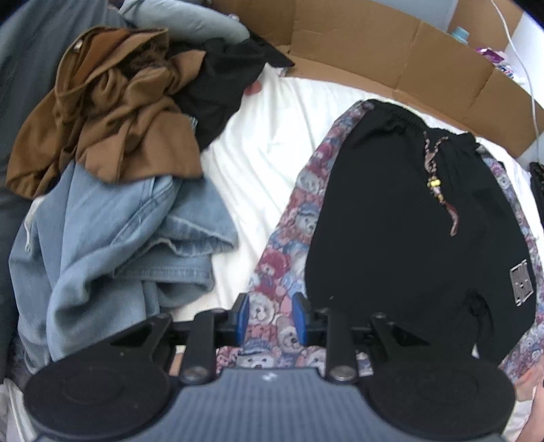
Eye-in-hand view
From where the camera stands, is point [330, 205] or point [392, 280] closer?
point [392, 280]
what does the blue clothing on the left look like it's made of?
It looks like denim.
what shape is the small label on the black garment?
roughly rectangular
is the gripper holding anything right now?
No, its fingers are apart with nothing gripped between them.
What's the range from the camera to the spot located at [289, 238]?
301 mm
Compare the depth of point [346, 29] and the black shorts located at [408, 218]; which is closer to the camera?
the black shorts located at [408, 218]
